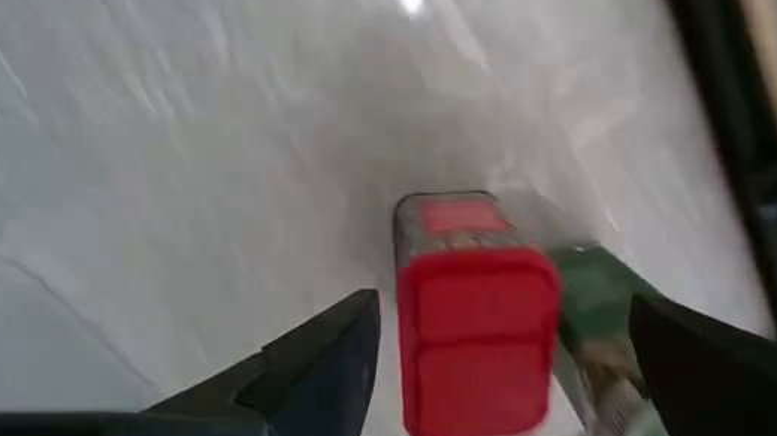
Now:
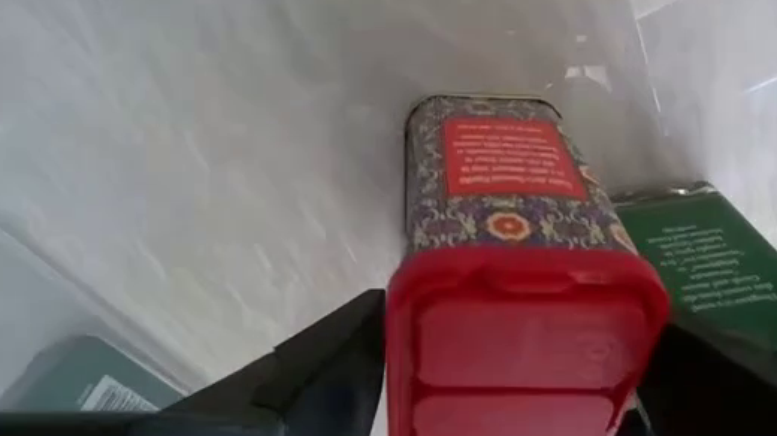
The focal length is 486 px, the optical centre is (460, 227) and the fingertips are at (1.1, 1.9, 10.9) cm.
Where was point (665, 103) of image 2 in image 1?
[561, 192]
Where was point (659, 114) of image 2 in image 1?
[558, 199]
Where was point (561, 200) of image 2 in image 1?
[494, 232]
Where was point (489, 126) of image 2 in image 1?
[451, 203]
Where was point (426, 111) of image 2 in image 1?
[409, 202]
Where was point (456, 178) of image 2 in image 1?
[433, 227]
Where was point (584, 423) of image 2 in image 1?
[525, 362]
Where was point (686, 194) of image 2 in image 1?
[582, 250]
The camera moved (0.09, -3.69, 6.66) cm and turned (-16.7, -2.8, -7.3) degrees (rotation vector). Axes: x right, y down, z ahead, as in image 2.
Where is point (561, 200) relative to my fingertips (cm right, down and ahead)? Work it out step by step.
Same point in image 1: (494, 232)
Lens distortion: small
Without the rotation = (494, 232) rotated by (16.7, 2.8, 7.3) degrees = (528, 93)
Shift in y = 93 - 200 = -107 px
Pixels from centre = 93 - 227 = -134 px
Depth = (focal length · move down - pixels from centre · move ahead) / shift = (486 · (-3.69) - (-134) · 6.66) / (-107) = (-1793.34 - (-892.44)) / (-107) = -900.9 / (-107) = 8.4 cm
Right of the camera = (x - centre x) · depth / focal length = (561 - 460) · 8.4 / 486 = 1.7 cm
Down from the camera = (y - centre y) · depth / focal length = (200 - 227) · 8.4 / 486 = -0.5 cm
From the fingertips = (right, down, depth) - fingertips = (1.7, -0.5, 8.4) - (1.1, 1.9, 10.9) = (0.6, -2.4, -2.5) cm
Would the fingertips close on that exact spot? no
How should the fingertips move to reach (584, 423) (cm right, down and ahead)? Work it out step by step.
Same point in image 1: (525, 362)
Lens distortion: small
Without the rotation = (525, 362) rotated by (16.7, 2.8, 7.3) degrees = (538, 226)
Shift in y = 226 - 423 = -197 px
Pixels from centre = 226 - 227 = -1 px
Depth = (focal length · move down - pixels from centre · move ahead) / shift = (486 · (-3.69) - (-1) · 6.66) / (-197) = (-1793.34 - (-6.66)) / (-197) = -1786.68 / (-197) = 9.1 cm
Right of the camera = (x - centre x) · depth / focal length = (584 - 460) · 9.1 / 486 = 2.3 cm
Down from the camera = (y - centre y) · depth / focal length = (423 - 227) · 9.1 / 486 = 3.7 cm
From the fingertips = (right, down, depth) - fingertips = (2.3, 3.7, 9.1) - (1.1, 1.9, 10.9) = (1.2, 1.8, -1.8) cm
Would the fingertips close on that exact spot? maybe
